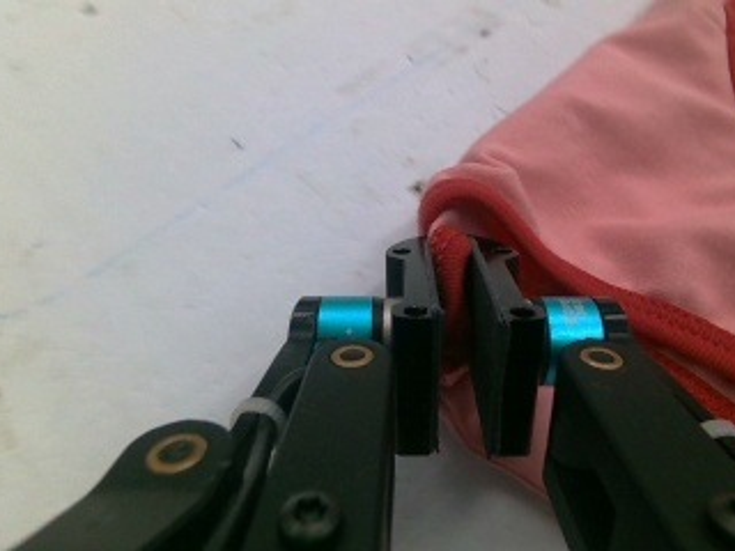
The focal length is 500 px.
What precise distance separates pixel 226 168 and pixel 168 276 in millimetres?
38

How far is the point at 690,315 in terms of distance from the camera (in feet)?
0.31

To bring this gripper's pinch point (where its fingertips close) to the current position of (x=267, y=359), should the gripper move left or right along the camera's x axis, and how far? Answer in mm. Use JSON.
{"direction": "left", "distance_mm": 41}

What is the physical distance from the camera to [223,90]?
0.17 m

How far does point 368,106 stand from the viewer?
15.9 cm

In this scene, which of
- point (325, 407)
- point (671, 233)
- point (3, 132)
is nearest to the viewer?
point (325, 407)

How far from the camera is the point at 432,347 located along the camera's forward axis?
0.08 meters

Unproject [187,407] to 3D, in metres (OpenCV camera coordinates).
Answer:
(-0.039, 0.029, 0.113)

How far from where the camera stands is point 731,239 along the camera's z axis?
0.10m

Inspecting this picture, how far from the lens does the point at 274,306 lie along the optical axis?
4.89 inches

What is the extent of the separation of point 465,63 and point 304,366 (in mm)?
129

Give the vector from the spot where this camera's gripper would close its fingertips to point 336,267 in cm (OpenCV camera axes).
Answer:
(-2.6, -1.0, 1.6)

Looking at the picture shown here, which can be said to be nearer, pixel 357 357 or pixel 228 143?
pixel 357 357

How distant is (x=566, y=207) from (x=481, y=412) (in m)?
0.06

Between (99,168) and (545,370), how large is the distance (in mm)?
139

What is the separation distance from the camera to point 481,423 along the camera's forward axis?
3.47 inches

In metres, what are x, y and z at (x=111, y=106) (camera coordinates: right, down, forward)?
(-0.083, -0.055, 0.168)

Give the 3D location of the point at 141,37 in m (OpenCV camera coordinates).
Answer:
(-0.082, -0.087, 0.187)

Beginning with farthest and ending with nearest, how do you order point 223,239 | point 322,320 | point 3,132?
point 3,132 > point 223,239 > point 322,320

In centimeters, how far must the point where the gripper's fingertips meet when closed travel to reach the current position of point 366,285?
2.3

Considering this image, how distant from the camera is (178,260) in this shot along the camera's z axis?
13.4 centimetres

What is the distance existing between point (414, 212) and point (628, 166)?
0.06 m

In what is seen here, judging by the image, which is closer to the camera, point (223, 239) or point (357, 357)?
point (357, 357)

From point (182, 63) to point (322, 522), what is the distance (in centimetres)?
17.3

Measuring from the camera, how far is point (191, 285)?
0.13 metres

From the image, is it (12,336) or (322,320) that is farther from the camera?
(12,336)

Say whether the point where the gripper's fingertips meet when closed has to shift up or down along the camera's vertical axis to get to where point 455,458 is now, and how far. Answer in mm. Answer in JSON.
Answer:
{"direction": "down", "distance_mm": 29}
